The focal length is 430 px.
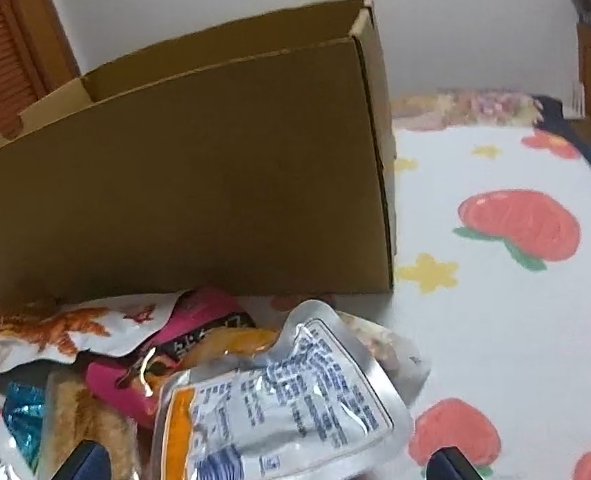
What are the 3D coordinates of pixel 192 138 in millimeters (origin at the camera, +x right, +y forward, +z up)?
(-41, 168, 43)

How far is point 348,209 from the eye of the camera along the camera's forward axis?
0.587 feet

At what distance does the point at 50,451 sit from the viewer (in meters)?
0.144

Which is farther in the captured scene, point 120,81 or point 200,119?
point 120,81

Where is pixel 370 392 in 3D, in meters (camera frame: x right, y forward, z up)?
(0.022, 0.115, -0.043)

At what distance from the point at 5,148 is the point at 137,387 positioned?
14.3 centimetres

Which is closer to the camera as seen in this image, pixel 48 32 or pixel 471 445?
pixel 471 445

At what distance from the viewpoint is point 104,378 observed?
6.26 inches

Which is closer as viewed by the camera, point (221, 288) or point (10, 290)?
point (221, 288)

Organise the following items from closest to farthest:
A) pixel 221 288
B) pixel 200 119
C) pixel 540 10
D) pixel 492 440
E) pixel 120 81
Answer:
pixel 492 440, pixel 200 119, pixel 221 288, pixel 120 81, pixel 540 10

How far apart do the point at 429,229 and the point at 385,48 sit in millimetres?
1900

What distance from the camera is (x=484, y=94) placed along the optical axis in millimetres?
1245

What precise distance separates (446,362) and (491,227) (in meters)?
0.103

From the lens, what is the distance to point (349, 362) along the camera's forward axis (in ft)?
0.407

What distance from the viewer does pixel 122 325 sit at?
187mm

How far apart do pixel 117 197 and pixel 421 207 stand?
178 millimetres

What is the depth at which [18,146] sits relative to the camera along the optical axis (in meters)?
0.179

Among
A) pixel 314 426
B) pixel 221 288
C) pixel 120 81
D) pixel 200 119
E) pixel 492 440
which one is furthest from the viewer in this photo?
pixel 120 81

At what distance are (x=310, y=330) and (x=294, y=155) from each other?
0.070 m

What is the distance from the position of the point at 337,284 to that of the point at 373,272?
2.0 cm

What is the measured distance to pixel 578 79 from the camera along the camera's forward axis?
169.4 centimetres

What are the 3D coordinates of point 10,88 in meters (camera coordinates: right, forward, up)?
(-0.813, 1.002, 0.498)

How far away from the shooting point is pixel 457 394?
152 millimetres
